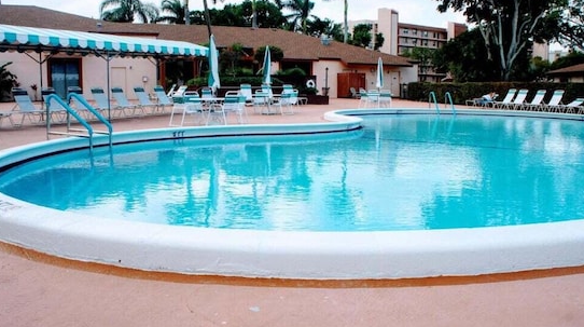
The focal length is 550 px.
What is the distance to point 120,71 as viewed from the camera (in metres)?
26.8

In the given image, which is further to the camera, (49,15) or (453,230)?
(49,15)

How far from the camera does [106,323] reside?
2.69 m

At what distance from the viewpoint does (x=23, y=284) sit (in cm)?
319

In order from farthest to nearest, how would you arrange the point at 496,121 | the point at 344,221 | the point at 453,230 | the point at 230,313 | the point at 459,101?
the point at 459,101, the point at 496,121, the point at 344,221, the point at 453,230, the point at 230,313

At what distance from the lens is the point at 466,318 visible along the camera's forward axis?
275 centimetres

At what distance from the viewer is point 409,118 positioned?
19023mm

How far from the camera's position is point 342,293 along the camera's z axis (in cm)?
310

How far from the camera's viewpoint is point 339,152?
407 inches

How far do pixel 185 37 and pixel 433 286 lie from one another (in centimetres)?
2943

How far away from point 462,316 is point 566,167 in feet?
23.2

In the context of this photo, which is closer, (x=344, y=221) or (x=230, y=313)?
(x=230, y=313)

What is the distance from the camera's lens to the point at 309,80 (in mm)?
27991

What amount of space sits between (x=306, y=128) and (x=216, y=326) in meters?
10.5

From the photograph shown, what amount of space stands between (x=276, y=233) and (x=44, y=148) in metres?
6.94

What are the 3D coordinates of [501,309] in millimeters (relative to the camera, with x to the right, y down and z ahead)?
(1094, 759, 2867)

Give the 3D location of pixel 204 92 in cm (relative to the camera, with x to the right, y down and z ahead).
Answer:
(-241, -195, 1519)

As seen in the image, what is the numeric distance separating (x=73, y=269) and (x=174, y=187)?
12.1ft

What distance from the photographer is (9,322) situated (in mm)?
2693

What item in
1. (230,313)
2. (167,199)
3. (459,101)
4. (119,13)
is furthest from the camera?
(119,13)

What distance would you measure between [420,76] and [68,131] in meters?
58.5

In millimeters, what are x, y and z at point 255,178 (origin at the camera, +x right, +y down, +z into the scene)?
(-503, 210, 7736)

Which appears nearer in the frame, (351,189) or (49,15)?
(351,189)
